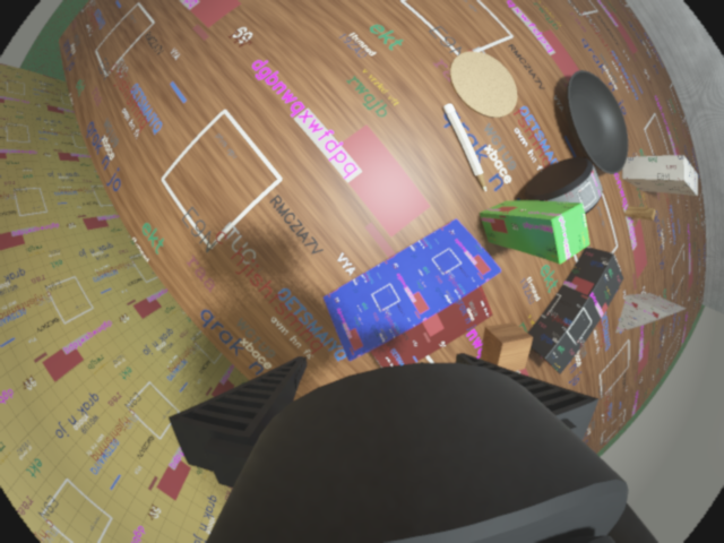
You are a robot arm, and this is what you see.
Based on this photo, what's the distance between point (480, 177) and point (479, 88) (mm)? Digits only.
103
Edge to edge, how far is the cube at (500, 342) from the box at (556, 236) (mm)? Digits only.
100
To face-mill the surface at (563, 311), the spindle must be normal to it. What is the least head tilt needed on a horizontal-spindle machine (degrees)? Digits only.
0
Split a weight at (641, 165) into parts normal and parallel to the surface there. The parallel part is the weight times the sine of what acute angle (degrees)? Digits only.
90
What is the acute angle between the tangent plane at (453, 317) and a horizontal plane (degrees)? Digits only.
0
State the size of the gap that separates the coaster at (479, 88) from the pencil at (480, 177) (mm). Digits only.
17
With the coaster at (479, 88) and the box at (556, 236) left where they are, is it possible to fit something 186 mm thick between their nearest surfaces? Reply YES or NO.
NO
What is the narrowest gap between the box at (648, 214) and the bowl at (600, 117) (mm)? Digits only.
86
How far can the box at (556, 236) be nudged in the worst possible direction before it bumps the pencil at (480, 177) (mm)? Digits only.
19
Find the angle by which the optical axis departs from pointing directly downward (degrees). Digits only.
14
